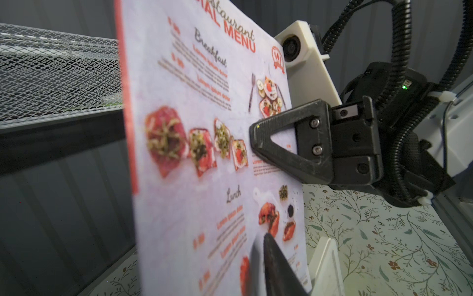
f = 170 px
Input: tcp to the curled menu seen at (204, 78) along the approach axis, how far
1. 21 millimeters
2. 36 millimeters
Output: 1. 21 millimeters
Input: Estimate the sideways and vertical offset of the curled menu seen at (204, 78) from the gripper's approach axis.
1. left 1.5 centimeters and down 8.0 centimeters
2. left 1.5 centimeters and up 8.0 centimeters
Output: 2. left 1.5 centimeters and up 8.0 centimeters
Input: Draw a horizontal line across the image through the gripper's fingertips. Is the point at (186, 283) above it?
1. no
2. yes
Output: 1. no
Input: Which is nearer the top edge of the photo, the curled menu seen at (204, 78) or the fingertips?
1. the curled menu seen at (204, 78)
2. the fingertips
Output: 1. the curled menu seen at (204, 78)
